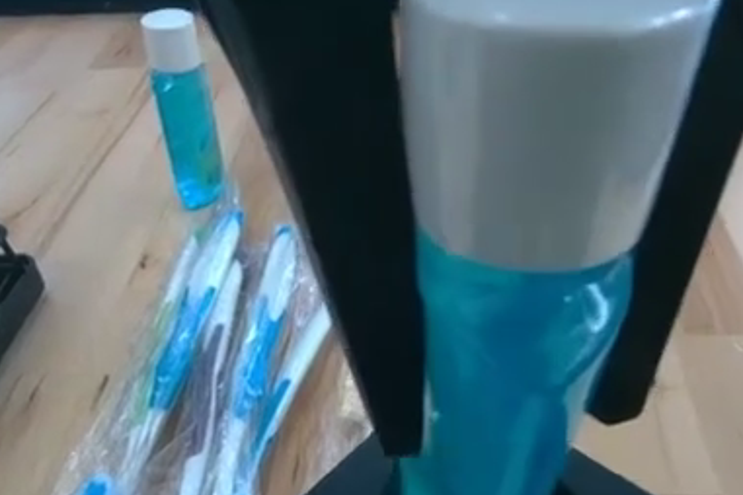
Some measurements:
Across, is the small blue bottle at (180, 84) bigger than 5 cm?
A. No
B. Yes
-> A
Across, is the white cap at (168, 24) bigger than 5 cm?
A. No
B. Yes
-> A
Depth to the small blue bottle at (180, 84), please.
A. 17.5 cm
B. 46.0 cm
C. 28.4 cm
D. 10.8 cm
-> C
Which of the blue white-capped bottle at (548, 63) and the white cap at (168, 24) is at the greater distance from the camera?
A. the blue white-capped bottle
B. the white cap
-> B
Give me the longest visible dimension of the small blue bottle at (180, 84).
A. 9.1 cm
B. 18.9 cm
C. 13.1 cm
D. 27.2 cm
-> A
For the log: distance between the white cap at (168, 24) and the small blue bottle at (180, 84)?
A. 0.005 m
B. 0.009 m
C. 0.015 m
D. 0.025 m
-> D
